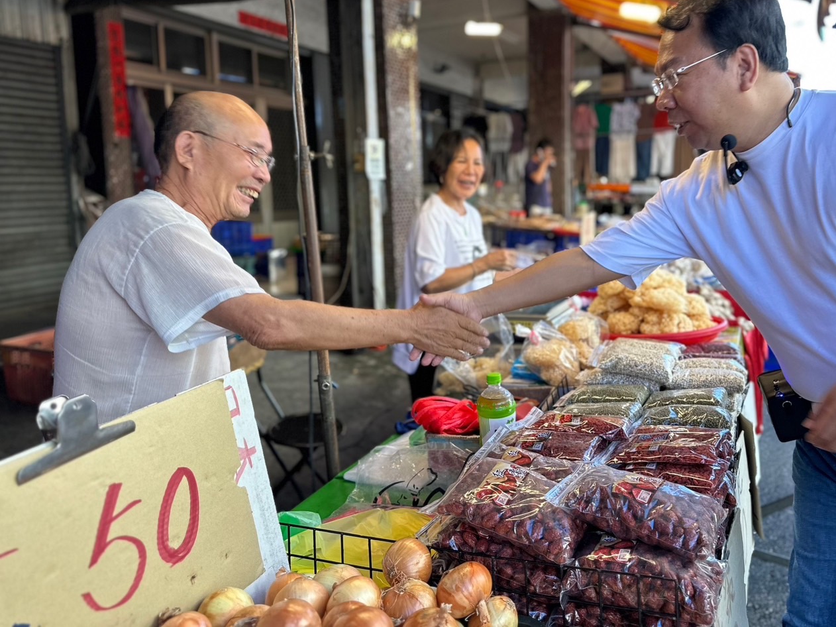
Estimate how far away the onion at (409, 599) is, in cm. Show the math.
Edges: (383, 610), (432, 587)
Actual size ~ 8.9 cm
Size in the image = sqrt((432 - 383)**2 + (610 - 587)**2) = 54 px
Focal length ~ 620 px
Distance = focal length * actual size / size in the image = 620 * 8.9 / 54 = 102.2 cm
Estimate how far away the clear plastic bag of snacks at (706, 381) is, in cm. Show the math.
Edges: (671, 377), (746, 382)
Actual size ~ 24.5 cm
Size in the image = sqrt((746 - 671)**2 + (382 - 377)**2) = 75 px
Distance = focal length * actual size / size in the image = 620 * 24.5 / 75 = 202.5 cm
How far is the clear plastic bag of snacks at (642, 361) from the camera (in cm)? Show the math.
Edges: (598, 348), (674, 367)
Actual size ~ 27.0 cm
Size in the image = sqrt((674 - 598)**2 + (367 - 348)**2) = 78 px
Distance = focal length * actual size / size in the image = 620 * 27.0 / 78 = 214.6 cm
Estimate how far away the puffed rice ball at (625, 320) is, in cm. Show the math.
Edges: (606, 321), (640, 321)
Actual size ~ 15.9 cm
Size in the image = 640 - 606 = 34 px
Distance = focal length * actual size / size in the image = 620 * 15.9 / 34 = 289.9 cm
